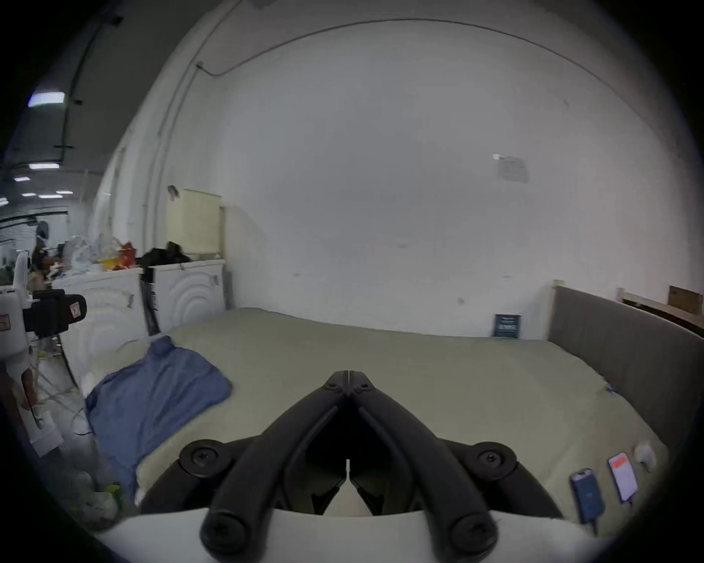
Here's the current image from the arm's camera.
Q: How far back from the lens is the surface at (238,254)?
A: 56.2 inches
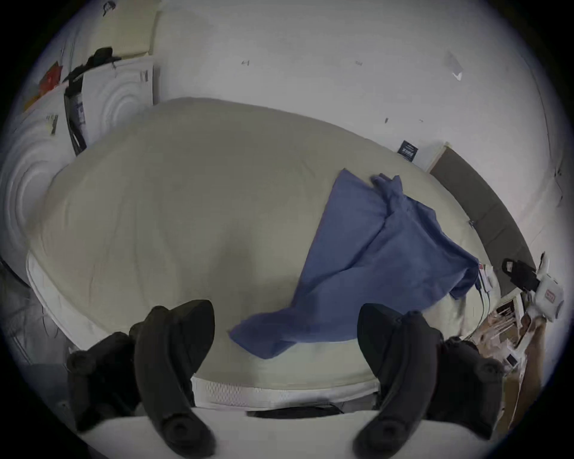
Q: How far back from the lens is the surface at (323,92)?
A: 31.2 inches
